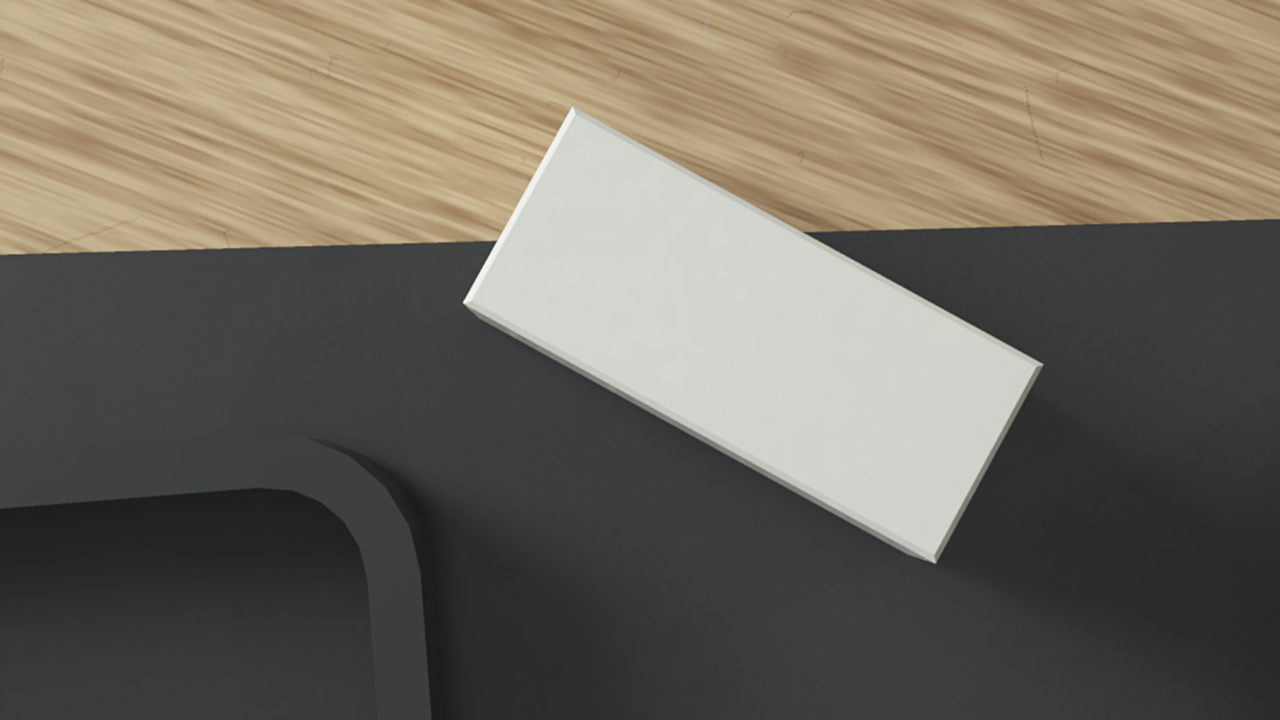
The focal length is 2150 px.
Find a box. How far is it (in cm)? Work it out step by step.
Location: (752, 336)
Edge pixels: (516, 208), (987, 466)
Apparent size = √((987 - 516)² + (466 - 208)²) = 537 px
Physical size ≈ 6.9 cm
Distance = focal length × physical size / apparent size = 2150 × 6.9 / 537 = 27.6 cm
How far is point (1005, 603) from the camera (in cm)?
30.4
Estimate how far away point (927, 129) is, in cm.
30.9
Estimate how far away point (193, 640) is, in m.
0.300
